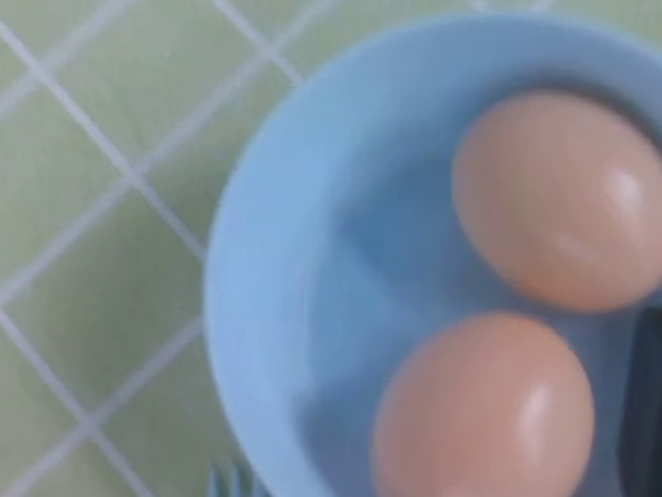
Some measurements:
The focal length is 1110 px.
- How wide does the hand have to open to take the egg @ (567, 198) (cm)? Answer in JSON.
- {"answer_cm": 5.4}
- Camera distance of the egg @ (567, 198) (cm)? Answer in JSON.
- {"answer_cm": 23.9}
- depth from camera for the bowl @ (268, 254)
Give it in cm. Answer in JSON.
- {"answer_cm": 26.3}
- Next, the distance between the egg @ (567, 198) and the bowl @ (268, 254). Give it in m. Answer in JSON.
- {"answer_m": 0.070}
